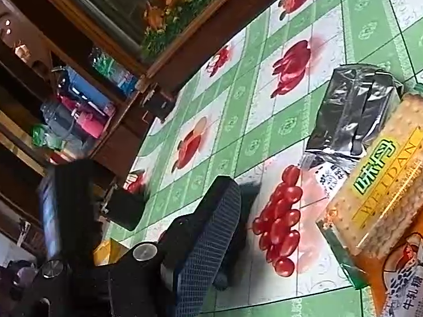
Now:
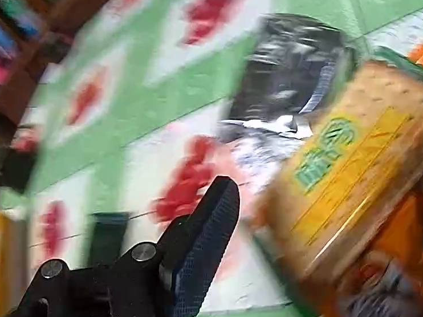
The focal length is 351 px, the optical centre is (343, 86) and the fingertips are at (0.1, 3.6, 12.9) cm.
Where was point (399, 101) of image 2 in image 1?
out of view
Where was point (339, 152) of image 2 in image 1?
[382, 164]
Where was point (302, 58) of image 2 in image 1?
[364, 98]
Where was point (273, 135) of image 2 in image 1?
[343, 158]
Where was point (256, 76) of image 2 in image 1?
[330, 115]
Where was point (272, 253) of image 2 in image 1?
[337, 240]
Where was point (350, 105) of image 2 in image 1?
[392, 130]
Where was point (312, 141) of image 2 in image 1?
[366, 158]
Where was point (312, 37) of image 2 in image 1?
[370, 81]
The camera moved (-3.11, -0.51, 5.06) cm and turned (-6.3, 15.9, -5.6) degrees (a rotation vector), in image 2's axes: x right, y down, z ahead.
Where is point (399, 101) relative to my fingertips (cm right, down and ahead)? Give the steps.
Same point in image 1: out of view, so can't triangulate
Depth: about 13.0 cm
Right of the camera = (x - centre x) * depth / focal length = (399 - 343) * 13.0 / 351 = 2.1 cm
Down from the camera = (y - centre y) * depth / focal length = (101 - 86) * 13.0 / 351 = 0.6 cm
From the fingertips = (right, down, depth) - fingertips = (2.1, 0.6, 13.0) - (0.1, 3.6, 12.9) = (2.0, -3.0, 0.1) cm
Between the fingers? no
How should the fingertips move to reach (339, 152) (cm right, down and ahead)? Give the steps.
Same point in image 1: (382, 164)
Lens distortion: small
With the camera's turn undone = (382, 164) rotated by (6.3, -15.9, 5.6) degrees = (278, 123)
Shift in x = 278 - 339 = -61 px
Pixels from centre = 278 - 343 = -65 px
Depth = (focal length * move right - pixels from centre * move ahead) / shift = (351 * (-3.11) - (-65) * 5.06) / (-61) = (-1091.61 - (-328.9)) / (-61) = -762.71 / (-61) = 12.5 cm
Right of the camera = (x - centre x) * depth / focal length = (339 - 343) * 12.5 / 351 = -0.1 cm
Down from the camera = (y - centre y) * depth / focal length = (152 - 86) * 12.5 / 351 = 2.4 cm
From the fingertips = (right, down, depth) - fingertips = (-0.1, 2.4, 12.5) - (0.1, 3.6, 12.9) = (-0.2, -1.2, -0.4) cm
Between the fingers? maybe
